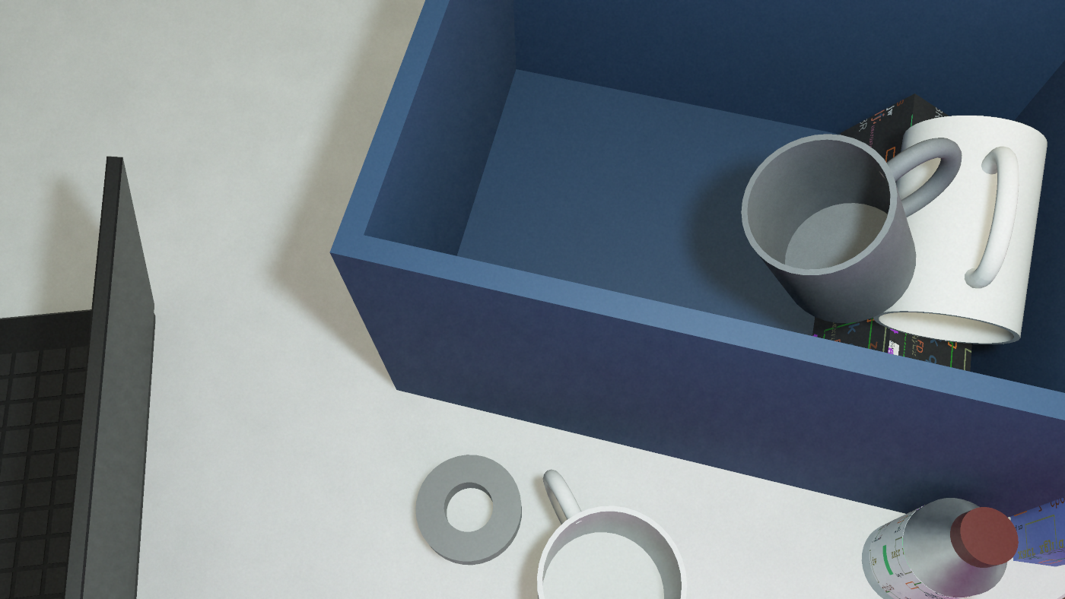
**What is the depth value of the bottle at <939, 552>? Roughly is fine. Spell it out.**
Four hundred ninety-five millimetres.

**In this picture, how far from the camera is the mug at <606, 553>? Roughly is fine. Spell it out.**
Five hundred eighty-nine millimetres.

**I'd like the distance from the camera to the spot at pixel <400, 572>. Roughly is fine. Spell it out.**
Five hundred eighty-nine millimetres.

